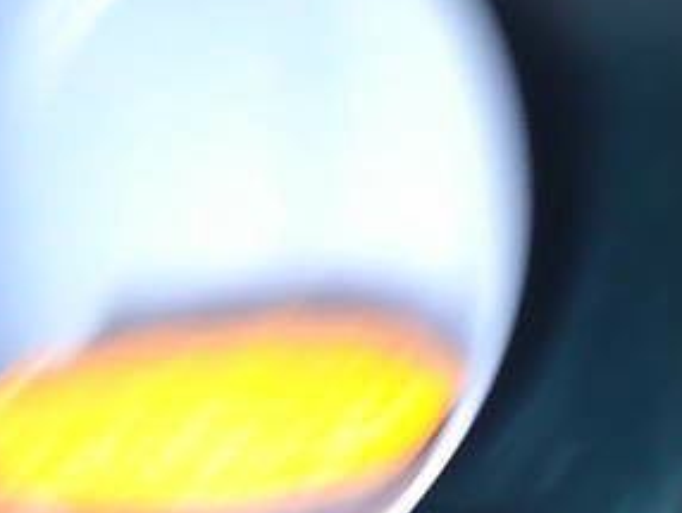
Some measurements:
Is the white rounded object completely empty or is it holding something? The white rounded object appears to be holding something and is not completely empty.
Tell me how far into the scene the spot at pixel (x=211, y=418) sits, measured from the camera. 0.250 m
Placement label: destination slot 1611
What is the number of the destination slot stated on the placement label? The stated destination slot is number 1611.
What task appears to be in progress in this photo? The task cannot be determined with confidence, because the view is a blurred close-up with no clear action visible.
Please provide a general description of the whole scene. The photo is a very blurred close-up of a white, rounded object that resembles a plate or shallow dish. A bright yellow item with orange edges rests towards the lower left, and a dark, slightly teal surface is visible on the right.
